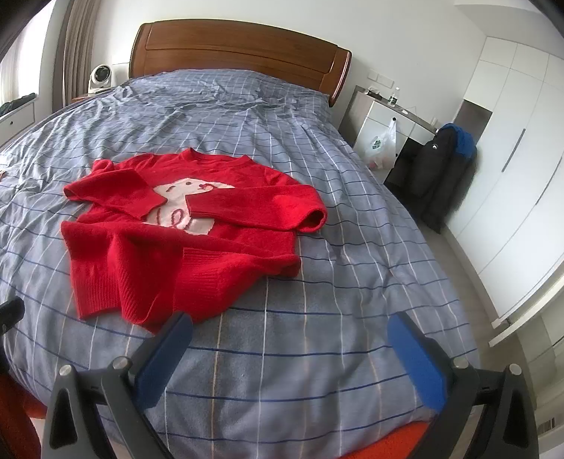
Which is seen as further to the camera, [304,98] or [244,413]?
[304,98]

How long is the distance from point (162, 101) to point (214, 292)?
3.603 feet

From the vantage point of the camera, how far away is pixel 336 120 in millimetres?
1941

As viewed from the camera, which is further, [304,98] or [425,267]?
[304,98]

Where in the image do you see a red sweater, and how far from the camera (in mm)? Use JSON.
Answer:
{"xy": [181, 244], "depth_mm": 267}

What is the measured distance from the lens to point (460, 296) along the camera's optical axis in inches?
49.09

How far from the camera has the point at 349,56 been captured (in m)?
1.45

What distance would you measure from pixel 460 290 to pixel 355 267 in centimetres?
157.4

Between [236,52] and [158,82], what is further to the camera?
[236,52]

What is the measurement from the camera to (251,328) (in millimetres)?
239

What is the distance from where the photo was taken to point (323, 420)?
7.13 inches

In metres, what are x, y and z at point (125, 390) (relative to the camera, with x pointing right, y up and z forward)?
(-0.050, -0.049, 0.046)

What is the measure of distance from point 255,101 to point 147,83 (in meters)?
0.79

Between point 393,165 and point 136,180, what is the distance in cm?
184.5

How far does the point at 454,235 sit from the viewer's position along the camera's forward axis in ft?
5.71

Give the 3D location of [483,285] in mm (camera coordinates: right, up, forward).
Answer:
(1652, -418, 1303)

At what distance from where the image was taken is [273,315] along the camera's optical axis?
0.26 m

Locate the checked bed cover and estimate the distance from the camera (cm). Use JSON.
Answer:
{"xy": [286, 147], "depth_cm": 68.7}

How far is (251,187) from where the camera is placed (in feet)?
1.43
